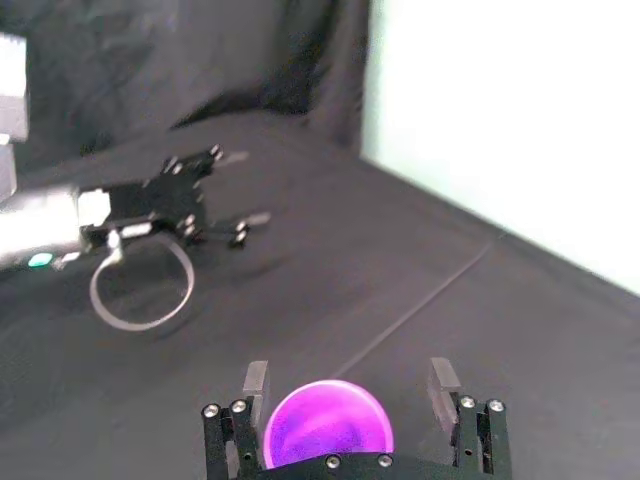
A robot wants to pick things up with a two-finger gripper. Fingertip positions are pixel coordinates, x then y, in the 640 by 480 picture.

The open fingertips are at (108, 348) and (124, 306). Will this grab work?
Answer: Yes

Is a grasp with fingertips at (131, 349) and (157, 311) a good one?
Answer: No

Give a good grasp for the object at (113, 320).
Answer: [[113, 342], [128, 313]]

